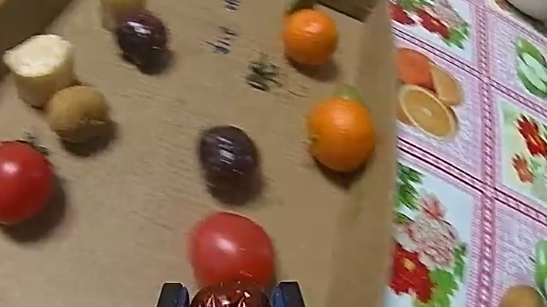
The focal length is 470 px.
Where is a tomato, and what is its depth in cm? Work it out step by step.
Pixel: (228, 245)
Endpoints: (188, 248), (273, 250)
Apparent size = √((273 − 188)² + (250 − 248)²) = 85 px
Actual size ≈ 3.2 cm
Distance = focal length × actual size ÷ apparent size = 470 × 3.2 ÷ 85 = 17.7 cm
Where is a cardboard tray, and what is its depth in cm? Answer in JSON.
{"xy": [76, 283], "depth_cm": 17.7}
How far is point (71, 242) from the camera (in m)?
0.186
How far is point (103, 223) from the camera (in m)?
0.194
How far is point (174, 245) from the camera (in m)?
0.196
